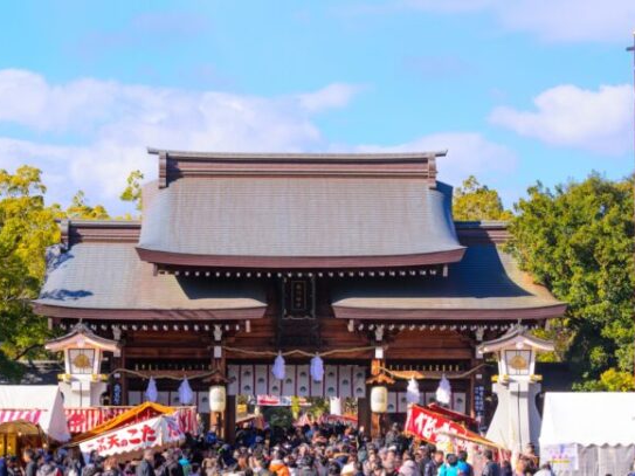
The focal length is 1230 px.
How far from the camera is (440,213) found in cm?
4260

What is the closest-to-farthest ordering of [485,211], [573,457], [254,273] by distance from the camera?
[573,457] < [254,273] < [485,211]

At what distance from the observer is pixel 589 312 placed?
40454mm

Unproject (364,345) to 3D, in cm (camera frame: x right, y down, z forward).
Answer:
(153, 352, 4034)

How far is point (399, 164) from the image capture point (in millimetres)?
43673

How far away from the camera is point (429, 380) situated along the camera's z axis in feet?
132

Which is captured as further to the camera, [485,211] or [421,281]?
[485,211]

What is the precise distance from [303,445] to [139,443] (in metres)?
5.08

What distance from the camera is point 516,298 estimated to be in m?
40.2

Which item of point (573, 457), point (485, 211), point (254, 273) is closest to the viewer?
point (573, 457)

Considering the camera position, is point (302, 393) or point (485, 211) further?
point (485, 211)

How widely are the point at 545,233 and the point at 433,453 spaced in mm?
13814

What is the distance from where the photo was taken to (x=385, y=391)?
3902 centimetres

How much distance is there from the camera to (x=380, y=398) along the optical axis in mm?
38928

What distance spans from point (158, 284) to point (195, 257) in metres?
2.63

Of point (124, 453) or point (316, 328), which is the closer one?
point (124, 453)

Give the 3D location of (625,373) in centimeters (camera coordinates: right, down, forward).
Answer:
(988, 436, 3957)

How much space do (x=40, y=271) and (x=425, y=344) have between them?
1948 centimetres

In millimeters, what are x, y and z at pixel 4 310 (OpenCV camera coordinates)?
(-10439, 2415, 41149)

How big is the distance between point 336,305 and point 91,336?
763 cm

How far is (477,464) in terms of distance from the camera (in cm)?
2868

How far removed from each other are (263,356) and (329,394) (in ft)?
8.81

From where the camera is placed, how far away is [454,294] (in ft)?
132
